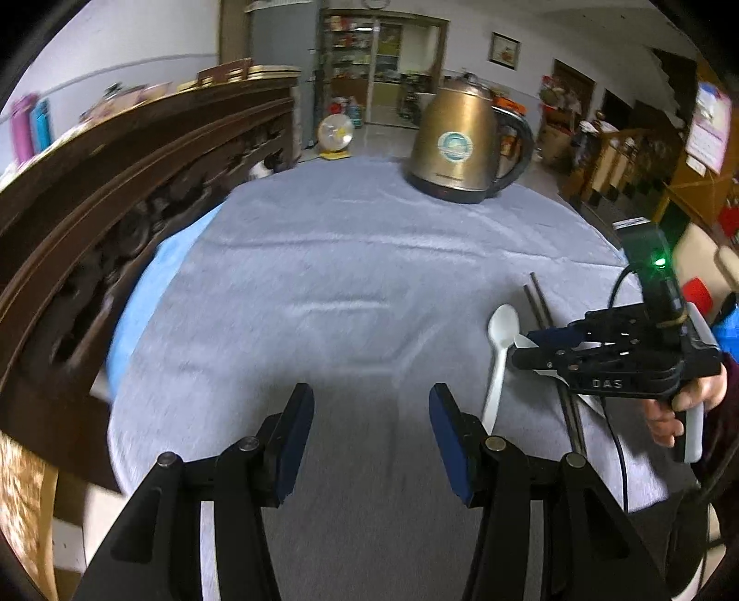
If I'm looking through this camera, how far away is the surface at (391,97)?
3.587 m.
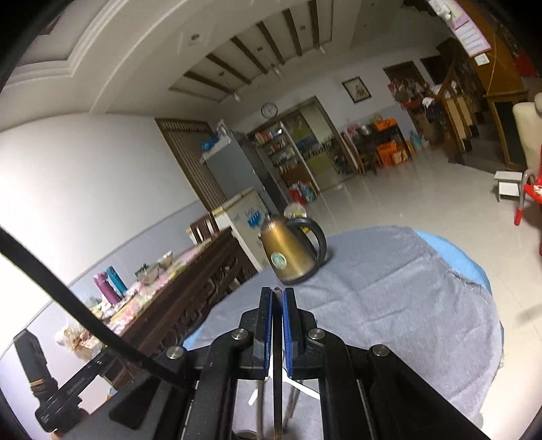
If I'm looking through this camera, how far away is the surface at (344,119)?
3.824 m.
